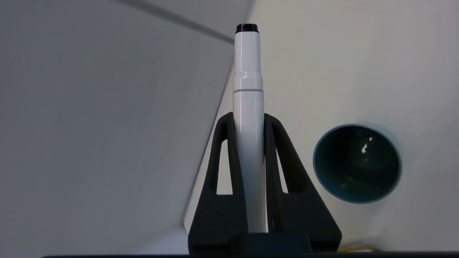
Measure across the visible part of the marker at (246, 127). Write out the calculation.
Physical size ≈ 1.4 cm
Opposite edges: (234, 128), (263, 127)
Size in pixels = √((263 - 234)² + (128 - 127)²) = 29 px
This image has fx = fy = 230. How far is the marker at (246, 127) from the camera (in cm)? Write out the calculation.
Depth = focal length · physical size / size in pixels = 230 · 1.4 / 29 = 11.1 cm
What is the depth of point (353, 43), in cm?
30.2
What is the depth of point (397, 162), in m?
0.274
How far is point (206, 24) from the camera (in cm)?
35.3
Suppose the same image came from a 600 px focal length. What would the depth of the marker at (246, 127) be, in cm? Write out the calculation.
Depth = focal length · physical size / size in pixels = 600 · 1.4 / 29 = 29.0 cm
